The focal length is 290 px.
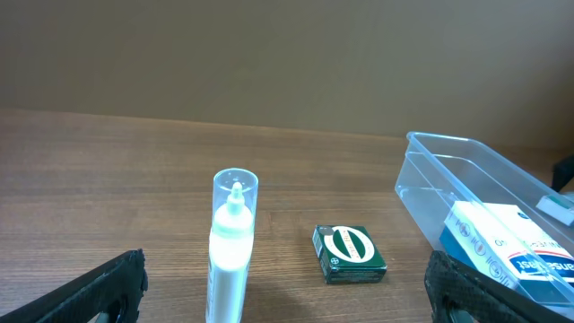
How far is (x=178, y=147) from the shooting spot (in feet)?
1.63

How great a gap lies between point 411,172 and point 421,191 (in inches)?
1.41

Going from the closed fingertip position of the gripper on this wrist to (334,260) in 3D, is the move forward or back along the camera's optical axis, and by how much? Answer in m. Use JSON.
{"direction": "forward", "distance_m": 0.204}

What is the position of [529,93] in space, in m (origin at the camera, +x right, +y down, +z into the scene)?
(0.590, -0.167, 0.702)

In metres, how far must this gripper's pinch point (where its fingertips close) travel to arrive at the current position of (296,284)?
0.22

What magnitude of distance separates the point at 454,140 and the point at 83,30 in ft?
2.09

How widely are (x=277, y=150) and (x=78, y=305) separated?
48.2cm

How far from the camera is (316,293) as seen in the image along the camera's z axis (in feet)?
0.95

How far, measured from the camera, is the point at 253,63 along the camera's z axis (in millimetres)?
559

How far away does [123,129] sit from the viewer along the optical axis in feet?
1.70

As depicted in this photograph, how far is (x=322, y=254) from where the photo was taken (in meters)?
0.32

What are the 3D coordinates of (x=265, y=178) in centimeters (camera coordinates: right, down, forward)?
(-3.4, 2.5, 45.7)

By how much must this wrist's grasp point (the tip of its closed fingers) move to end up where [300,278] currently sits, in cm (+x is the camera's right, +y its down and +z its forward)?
(1.4, 8.7, 20.8)

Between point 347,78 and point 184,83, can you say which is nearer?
point 184,83

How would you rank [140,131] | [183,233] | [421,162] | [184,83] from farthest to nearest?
[184,83], [140,131], [421,162], [183,233]

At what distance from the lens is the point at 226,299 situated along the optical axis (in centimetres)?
19.8

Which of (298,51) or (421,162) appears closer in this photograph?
(421,162)

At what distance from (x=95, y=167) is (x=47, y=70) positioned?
24.5cm

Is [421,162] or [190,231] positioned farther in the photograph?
[421,162]

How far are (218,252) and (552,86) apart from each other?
896mm

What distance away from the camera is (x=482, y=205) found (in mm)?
310

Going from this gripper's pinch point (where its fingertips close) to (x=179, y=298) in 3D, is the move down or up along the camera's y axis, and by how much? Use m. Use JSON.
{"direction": "down", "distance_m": 0.090}

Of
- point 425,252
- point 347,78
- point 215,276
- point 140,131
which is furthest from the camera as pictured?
point 347,78

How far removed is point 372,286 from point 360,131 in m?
0.43

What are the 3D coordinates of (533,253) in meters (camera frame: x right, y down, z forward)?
(0.229, 0.085, 0.268)

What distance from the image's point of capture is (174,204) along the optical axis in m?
0.37

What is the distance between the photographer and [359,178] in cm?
50.3
